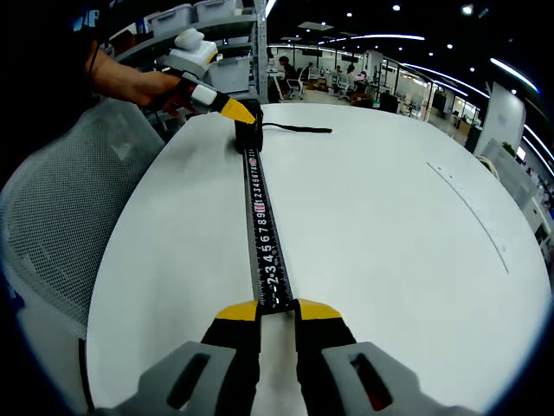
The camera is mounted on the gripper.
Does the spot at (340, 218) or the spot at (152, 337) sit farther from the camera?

spot at (340, 218)

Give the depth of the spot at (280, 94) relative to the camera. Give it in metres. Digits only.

3.583

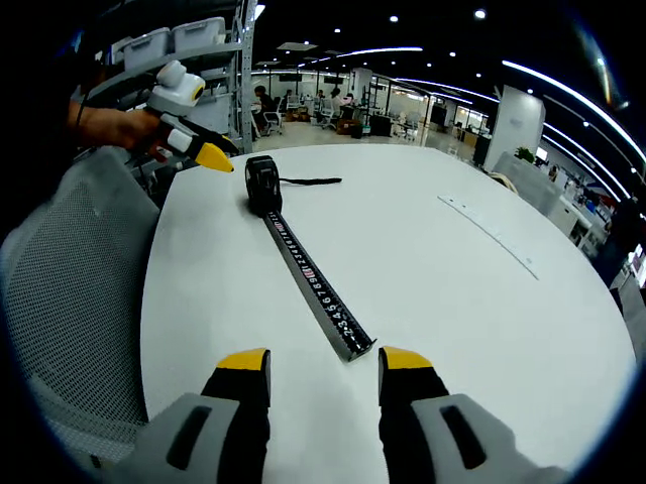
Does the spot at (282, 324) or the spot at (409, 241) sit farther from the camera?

spot at (409, 241)

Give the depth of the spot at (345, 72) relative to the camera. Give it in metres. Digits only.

4.802

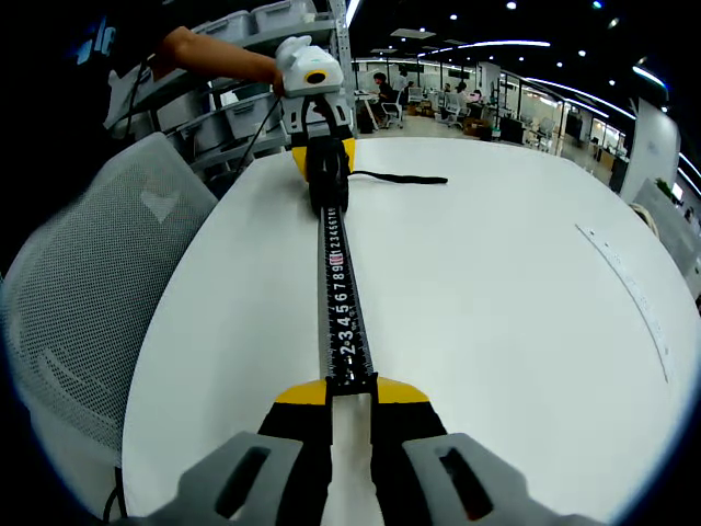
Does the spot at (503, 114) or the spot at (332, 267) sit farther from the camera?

spot at (503, 114)

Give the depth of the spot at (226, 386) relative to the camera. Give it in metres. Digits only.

0.131

